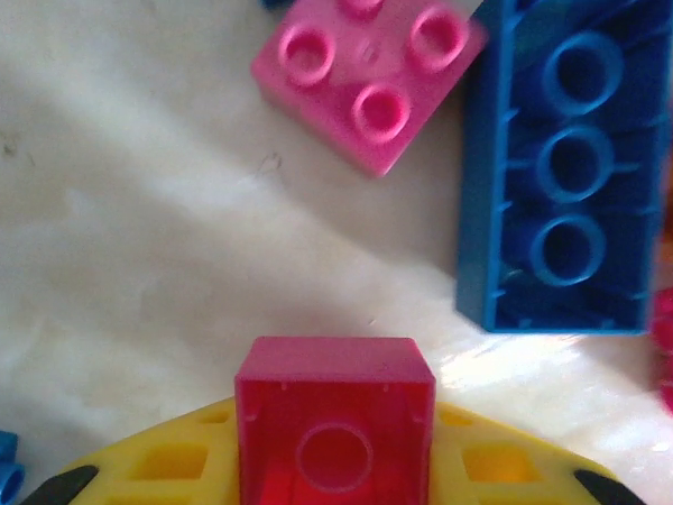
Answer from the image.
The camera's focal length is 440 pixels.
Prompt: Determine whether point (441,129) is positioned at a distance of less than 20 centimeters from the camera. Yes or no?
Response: Yes

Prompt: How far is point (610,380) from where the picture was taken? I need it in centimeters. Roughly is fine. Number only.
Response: 11

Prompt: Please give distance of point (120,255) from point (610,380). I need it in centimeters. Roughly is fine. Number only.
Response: 12

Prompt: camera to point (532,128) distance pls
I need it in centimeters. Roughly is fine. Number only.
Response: 9

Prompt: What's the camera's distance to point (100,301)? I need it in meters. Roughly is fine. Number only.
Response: 0.10

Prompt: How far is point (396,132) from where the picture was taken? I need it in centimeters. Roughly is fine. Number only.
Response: 8

